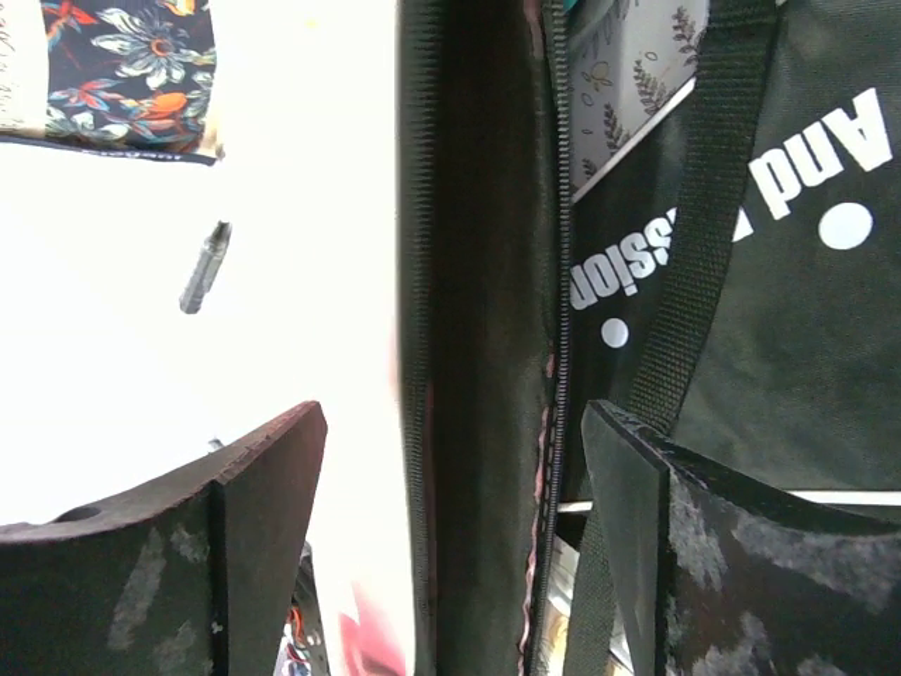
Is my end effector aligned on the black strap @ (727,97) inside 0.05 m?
No.

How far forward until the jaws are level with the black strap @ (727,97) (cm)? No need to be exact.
Approx. 8 cm.

